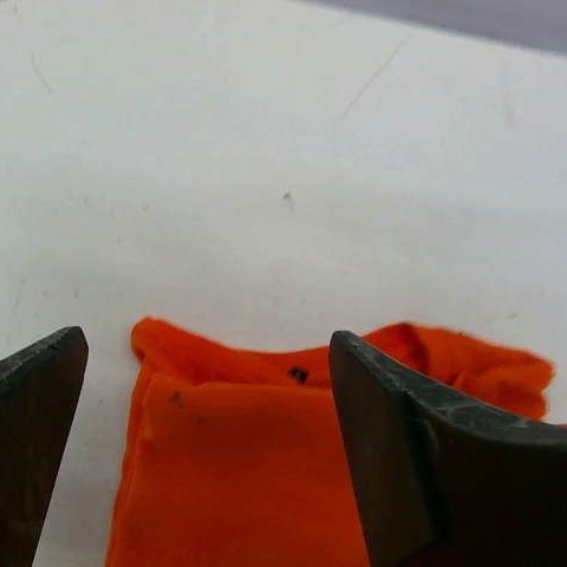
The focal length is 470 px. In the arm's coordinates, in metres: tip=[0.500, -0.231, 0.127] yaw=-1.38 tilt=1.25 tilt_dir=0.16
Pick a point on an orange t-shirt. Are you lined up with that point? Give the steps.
Orange t-shirt: pixel (242, 473)
Spot straight below the gripper: (196, 383)
Offset right in the image: about 0.022 m
Offset up in the image: about -0.042 m
Image right, in the arm's axes = (cos(yaw), sin(yaw)) = (cos(-1.38), sin(-1.38)) = (0.190, -0.982)
Image up, in the arm's axes = (-sin(yaw), cos(yaw)) = (0.982, 0.190)
Move = offset right * image right + offset up * image up = 0.022 * (0.190, -0.982) + (-0.042) * (0.982, 0.190) = (-0.037, -0.030) m
New position = tip + move = (0.500, -0.231) + (-0.037, -0.030) = (0.463, -0.261) m
Distance to move = sqrt((-0.037)^2 + (-0.030)^2) = 0.048 m
Lined up (within 0.02 m)? 0.048 >= 0.02, so no
